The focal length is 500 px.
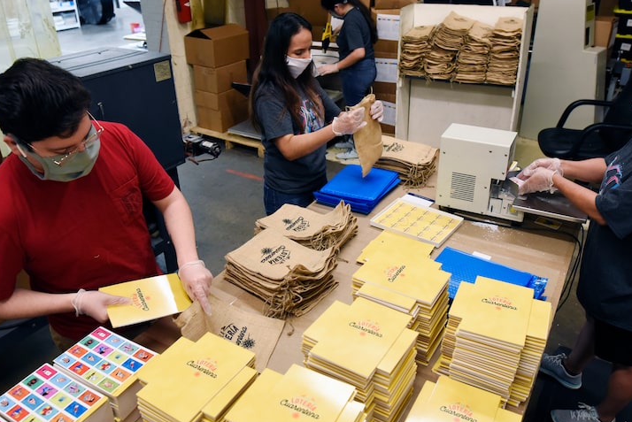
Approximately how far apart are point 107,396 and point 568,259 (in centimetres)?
165

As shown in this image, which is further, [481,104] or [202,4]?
[202,4]

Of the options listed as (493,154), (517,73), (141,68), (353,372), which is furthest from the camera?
(517,73)

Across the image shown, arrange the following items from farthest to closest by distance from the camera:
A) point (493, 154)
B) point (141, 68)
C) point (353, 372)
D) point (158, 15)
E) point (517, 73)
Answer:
point (158, 15), point (517, 73), point (141, 68), point (493, 154), point (353, 372)

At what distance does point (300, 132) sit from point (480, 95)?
2.22 m

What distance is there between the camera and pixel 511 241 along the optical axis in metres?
2.04

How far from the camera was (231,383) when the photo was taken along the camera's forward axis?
45.7 inches

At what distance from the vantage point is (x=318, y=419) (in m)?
1.04

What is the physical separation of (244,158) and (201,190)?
0.73m

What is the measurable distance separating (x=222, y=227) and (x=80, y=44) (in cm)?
693

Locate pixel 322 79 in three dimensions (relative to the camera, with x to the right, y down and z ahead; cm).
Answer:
(7, -147, 554)

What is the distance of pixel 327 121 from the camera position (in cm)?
253

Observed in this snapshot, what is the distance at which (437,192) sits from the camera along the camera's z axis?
7.21 feet

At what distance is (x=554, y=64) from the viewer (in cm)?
466

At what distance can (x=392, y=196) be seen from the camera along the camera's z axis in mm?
2351

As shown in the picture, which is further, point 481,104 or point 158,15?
point 158,15

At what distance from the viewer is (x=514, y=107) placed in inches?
146

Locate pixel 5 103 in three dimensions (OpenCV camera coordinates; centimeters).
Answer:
(-74, -26, 121)

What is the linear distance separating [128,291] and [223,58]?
380cm

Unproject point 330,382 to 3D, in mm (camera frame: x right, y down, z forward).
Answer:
(33, 385, 1130)

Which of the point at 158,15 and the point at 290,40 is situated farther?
the point at 158,15

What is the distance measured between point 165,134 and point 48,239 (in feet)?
5.61

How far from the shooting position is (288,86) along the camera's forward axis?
212 centimetres
